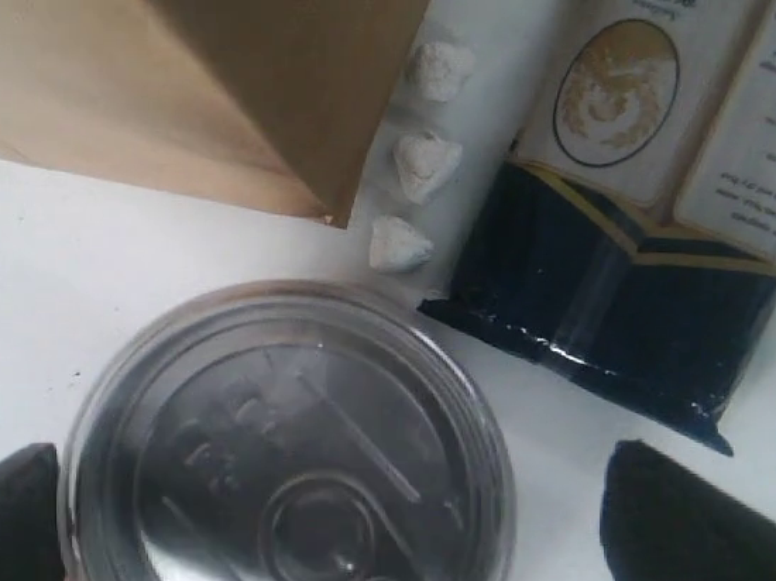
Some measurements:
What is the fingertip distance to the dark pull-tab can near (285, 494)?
Looks like 0.9 cm.
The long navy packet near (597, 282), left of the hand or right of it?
Confirmed: right.
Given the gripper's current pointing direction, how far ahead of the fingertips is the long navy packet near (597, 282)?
9.1 cm forward.
